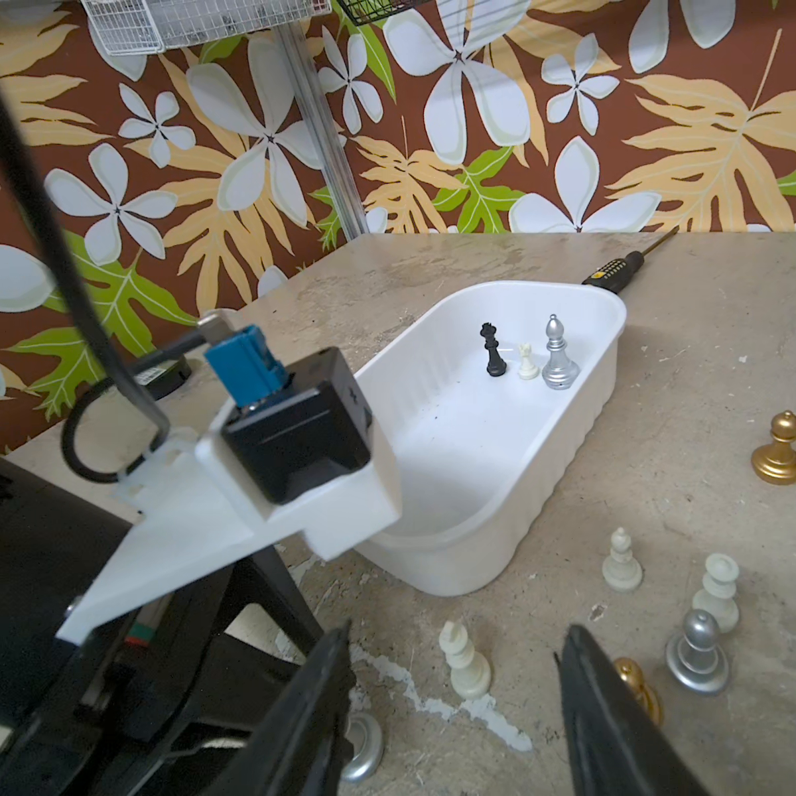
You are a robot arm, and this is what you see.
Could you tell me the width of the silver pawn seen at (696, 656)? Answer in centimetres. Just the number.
2.5
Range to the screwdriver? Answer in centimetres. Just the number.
44.7
